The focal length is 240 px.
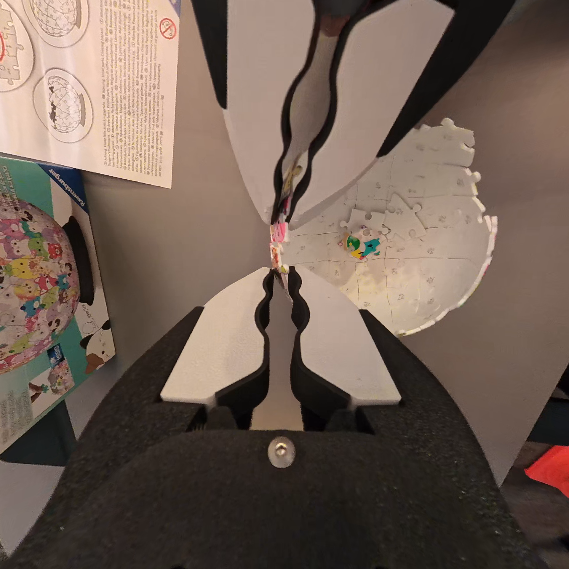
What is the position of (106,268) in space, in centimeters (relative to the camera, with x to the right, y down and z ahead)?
(-17.8, -1.6, 23.9)

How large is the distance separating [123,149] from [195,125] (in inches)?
2.56

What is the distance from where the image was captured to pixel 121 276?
241 millimetres

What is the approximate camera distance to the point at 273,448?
0.167ft

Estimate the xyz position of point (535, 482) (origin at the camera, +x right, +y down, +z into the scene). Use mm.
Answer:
(1400, 1104, 1334)

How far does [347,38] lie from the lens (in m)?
0.072

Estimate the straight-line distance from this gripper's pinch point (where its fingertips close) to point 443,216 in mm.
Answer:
107

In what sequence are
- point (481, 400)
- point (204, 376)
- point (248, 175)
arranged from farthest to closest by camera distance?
point (481, 400) > point (248, 175) > point (204, 376)

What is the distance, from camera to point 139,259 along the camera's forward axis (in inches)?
9.26

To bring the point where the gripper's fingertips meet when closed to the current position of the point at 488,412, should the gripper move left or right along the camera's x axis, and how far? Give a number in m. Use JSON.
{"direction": "right", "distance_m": 0.244}

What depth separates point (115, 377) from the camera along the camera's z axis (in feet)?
0.928

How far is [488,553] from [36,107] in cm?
33.7

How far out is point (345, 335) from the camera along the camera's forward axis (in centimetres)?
8.3

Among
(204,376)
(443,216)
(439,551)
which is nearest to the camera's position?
(439,551)

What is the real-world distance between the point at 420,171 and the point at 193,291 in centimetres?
21.7

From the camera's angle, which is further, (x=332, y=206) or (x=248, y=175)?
(x=332, y=206)

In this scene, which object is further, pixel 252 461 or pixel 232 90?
pixel 232 90

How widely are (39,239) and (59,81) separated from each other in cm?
12.6

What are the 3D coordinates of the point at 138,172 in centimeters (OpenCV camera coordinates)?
(-12.7, -9.8, 20.8)

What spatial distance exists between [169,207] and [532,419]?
470 millimetres

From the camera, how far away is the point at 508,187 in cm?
20.5

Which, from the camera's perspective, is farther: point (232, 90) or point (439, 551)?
point (232, 90)

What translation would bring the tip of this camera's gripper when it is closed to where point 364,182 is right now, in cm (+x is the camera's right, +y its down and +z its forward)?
(6.0, -6.6, 3.0)

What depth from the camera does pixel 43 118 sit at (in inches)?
7.70

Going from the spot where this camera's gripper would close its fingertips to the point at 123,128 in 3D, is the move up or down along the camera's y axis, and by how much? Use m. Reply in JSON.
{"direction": "up", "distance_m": 0.121}

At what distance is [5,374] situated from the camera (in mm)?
163

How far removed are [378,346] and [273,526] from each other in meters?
0.055
